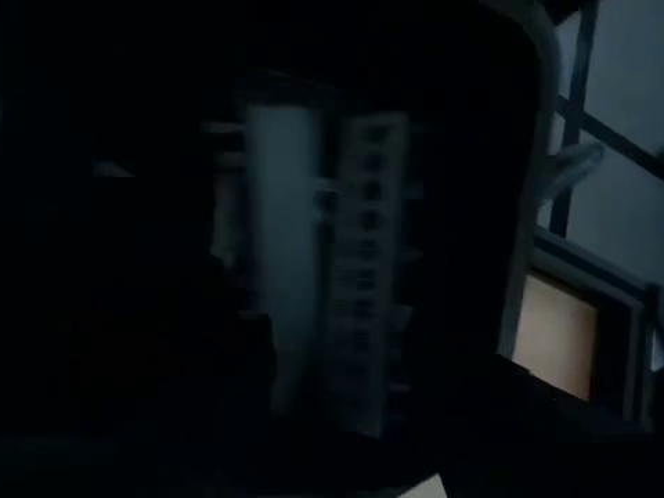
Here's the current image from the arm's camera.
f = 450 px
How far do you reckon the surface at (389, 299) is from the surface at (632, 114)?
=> approximately 1952 millimeters
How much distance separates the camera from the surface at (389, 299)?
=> approximately 110 millimeters
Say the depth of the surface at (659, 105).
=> approximately 1757 millimeters
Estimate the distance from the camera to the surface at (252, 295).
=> approximately 114 millimeters
